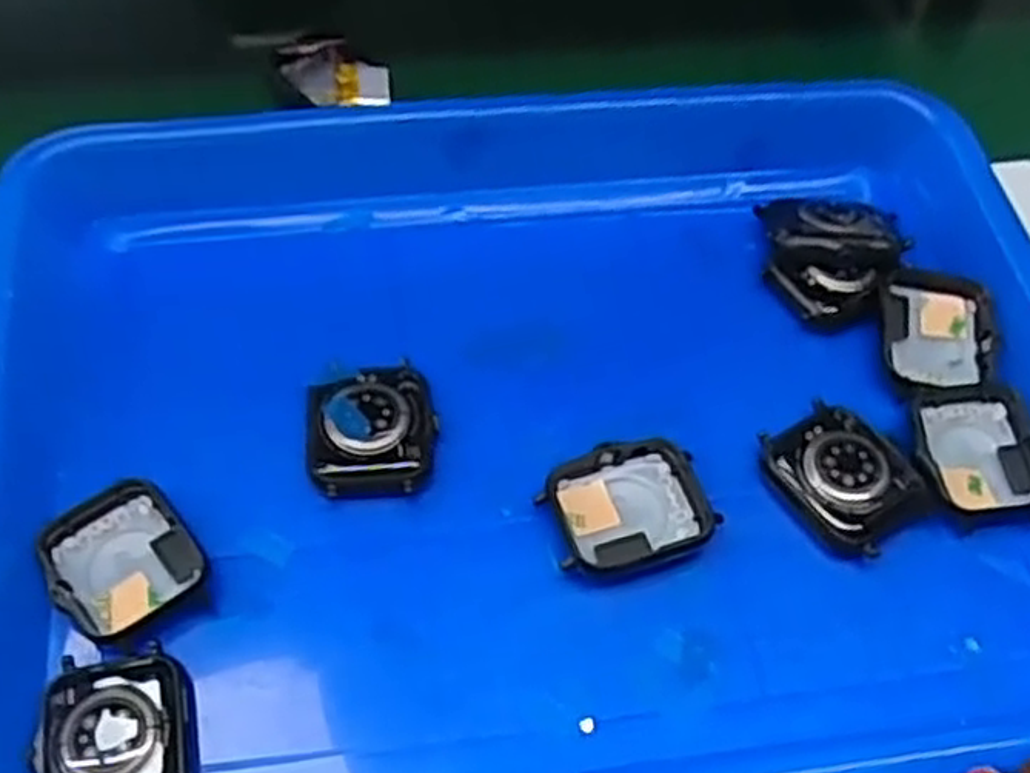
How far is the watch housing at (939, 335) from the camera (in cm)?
34.1
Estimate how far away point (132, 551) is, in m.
0.283
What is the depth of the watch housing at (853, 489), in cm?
31.0
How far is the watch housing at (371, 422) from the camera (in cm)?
31.0
